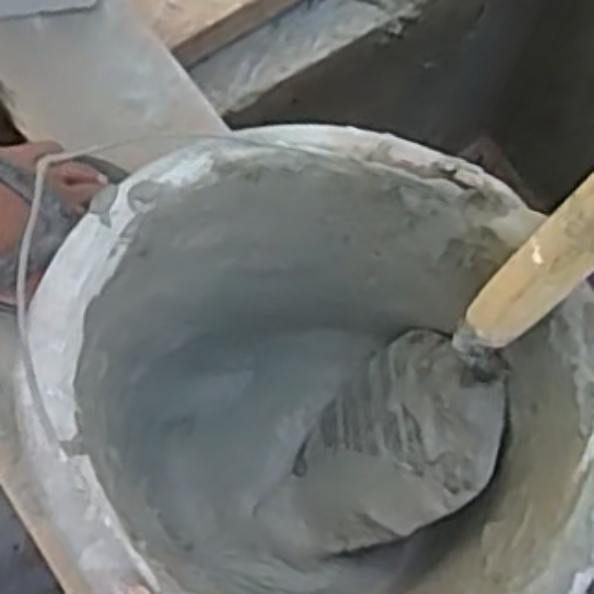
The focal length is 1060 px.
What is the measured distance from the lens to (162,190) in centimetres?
48.0

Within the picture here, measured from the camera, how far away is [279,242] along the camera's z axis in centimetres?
53.6

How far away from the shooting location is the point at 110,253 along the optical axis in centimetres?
47.2

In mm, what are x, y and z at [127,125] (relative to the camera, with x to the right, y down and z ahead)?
(-107, -107, 676)

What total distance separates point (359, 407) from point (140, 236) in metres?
0.154

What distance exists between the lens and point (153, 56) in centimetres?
69.5

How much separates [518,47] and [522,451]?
60.6 centimetres

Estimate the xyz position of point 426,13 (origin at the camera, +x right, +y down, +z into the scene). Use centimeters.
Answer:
(9.9, -21.7, 84.8)

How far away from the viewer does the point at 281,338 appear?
23.68 inches

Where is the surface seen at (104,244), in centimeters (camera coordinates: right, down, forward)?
(-8.5, -2.3, 46.9)

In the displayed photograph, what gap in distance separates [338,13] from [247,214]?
37.6 cm

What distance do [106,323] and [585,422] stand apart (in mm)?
215

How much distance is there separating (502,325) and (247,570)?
0.192 m

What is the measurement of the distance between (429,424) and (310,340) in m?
0.099

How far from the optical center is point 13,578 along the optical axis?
5.086 ft

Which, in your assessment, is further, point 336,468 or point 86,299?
point 336,468

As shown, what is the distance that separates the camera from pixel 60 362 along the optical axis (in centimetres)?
44.4

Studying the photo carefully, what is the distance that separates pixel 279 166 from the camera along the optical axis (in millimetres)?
494

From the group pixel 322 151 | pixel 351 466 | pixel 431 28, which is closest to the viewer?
pixel 322 151

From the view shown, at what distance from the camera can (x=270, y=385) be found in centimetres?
60.4

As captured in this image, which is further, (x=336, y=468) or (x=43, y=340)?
(x=336, y=468)

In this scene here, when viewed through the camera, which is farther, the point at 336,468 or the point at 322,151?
the point at 336,468

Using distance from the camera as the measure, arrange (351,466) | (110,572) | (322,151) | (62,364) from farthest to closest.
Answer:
1. (351,466)
2. (322,151)
3. (62,364)
4. (110,572)
